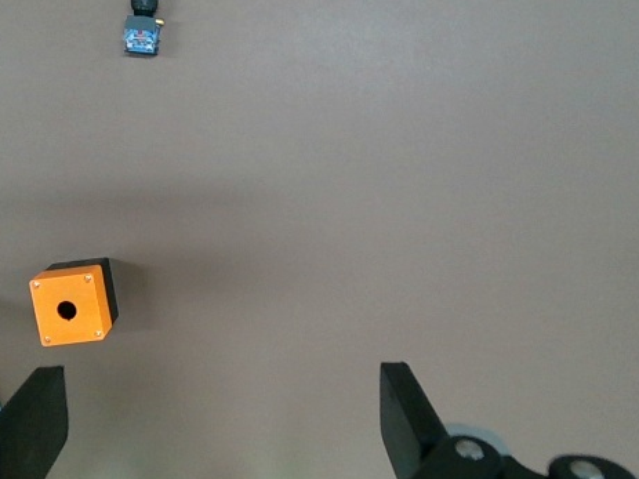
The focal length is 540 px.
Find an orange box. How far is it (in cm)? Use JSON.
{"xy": [72, 293], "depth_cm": 58.5}
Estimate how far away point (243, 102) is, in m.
0.617
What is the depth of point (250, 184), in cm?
63.1
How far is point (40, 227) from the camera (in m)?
0.640
